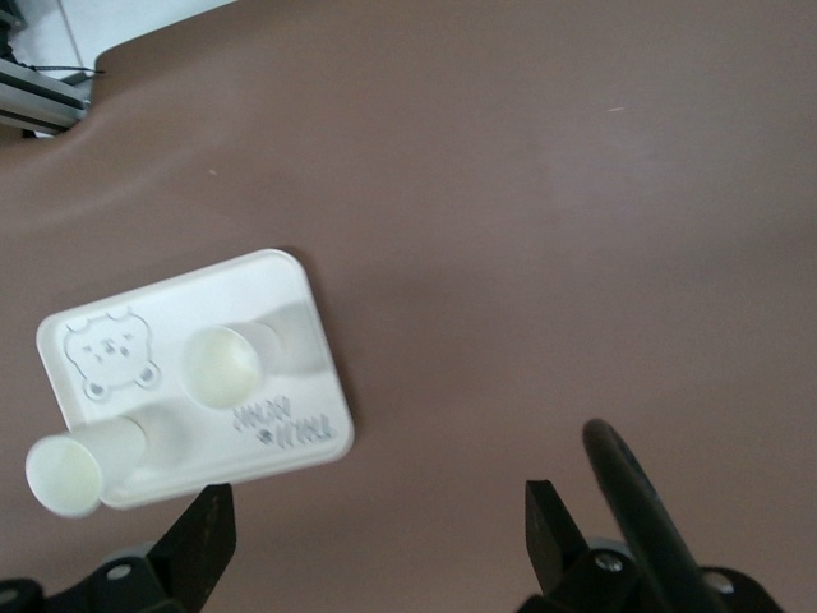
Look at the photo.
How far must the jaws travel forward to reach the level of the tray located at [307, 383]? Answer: 34.0 cm
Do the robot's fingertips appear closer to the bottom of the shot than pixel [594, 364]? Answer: yes
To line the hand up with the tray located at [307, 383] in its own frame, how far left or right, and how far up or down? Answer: left 9.3 cm; down 5.7 cm
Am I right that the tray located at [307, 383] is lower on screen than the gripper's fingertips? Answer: no
